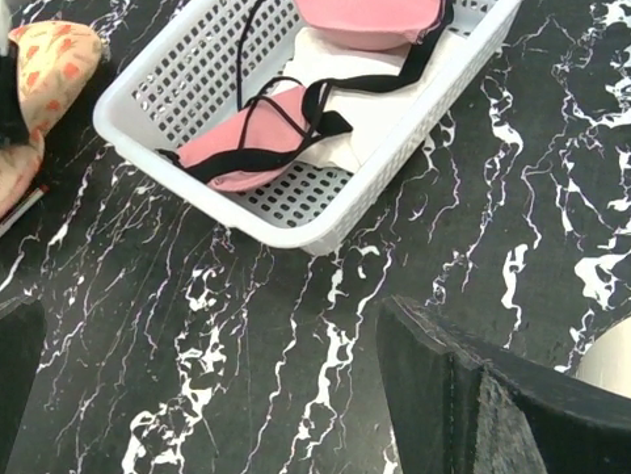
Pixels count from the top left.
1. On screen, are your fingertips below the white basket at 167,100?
yes
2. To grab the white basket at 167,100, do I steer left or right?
left
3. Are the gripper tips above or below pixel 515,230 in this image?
below
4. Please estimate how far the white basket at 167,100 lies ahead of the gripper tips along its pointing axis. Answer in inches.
about 14.5 inches
